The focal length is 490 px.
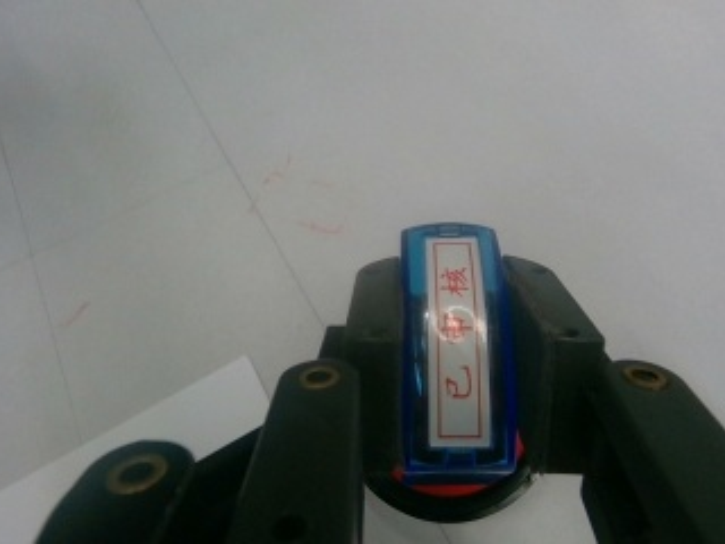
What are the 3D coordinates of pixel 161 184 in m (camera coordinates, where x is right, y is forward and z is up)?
(-0.091, 0.234, 0.040)

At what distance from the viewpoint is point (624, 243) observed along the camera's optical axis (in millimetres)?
188

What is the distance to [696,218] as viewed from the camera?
7.42 inches

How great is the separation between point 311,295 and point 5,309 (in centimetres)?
12.5

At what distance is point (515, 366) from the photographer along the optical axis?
83 mm

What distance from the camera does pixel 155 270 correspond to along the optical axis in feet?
0.69

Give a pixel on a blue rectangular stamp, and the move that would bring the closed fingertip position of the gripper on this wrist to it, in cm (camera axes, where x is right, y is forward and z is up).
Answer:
[456,345], offset (-0.3, -2.8, -0.6)

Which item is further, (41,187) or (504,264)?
(41,187)

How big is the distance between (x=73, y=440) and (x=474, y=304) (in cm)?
16.2

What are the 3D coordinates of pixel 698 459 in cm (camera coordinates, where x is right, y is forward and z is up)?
(3.8, 5.2, -2.1)

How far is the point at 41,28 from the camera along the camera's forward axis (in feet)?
1.00

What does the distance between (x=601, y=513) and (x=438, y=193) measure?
16.0 cm

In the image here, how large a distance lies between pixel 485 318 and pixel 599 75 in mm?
207

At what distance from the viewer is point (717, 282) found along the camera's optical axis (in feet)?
0.57

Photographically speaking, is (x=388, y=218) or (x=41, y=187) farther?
(x=41, y=187)

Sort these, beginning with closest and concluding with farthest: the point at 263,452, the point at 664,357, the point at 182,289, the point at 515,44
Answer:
the point at 263,452
the point at 664,357
the point at 182,289
the point at 515,44

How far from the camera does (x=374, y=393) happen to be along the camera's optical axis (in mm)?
76

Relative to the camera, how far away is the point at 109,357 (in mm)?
195
